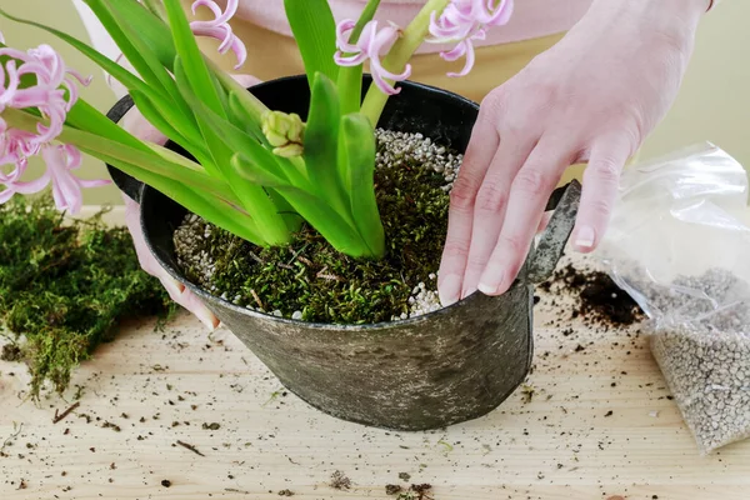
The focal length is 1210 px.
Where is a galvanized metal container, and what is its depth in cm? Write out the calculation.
Location: (395, 350)
Edge pixels: (114, 170), (526, 373)
Apparent size = sqrt((526 - 114)**2 + (373 - 170)**2) = 459 px
Real size ~ 22.5 cm
Distance from the camera = focal length * real size / apparent size = 1210 * 22.5 / 459 = 59.3 cm
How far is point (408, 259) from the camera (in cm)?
57.7
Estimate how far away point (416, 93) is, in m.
0.60
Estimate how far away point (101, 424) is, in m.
0.68
